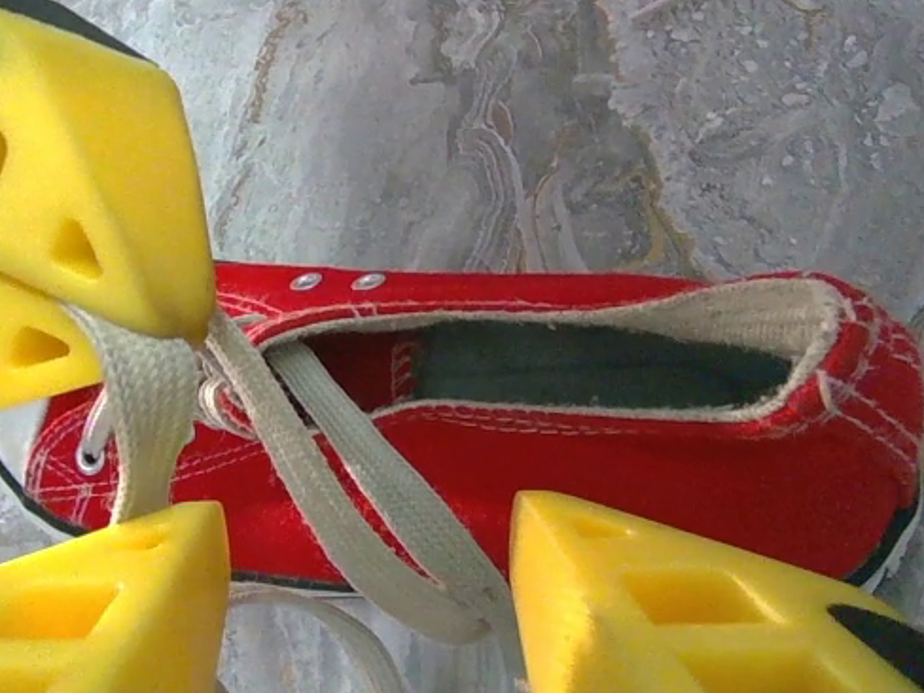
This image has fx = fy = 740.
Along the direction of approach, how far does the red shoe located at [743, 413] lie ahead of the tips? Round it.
1cm
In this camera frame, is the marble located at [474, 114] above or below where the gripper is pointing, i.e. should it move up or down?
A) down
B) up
B) up
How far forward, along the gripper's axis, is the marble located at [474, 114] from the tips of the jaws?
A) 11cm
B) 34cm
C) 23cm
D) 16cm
D) 16cm
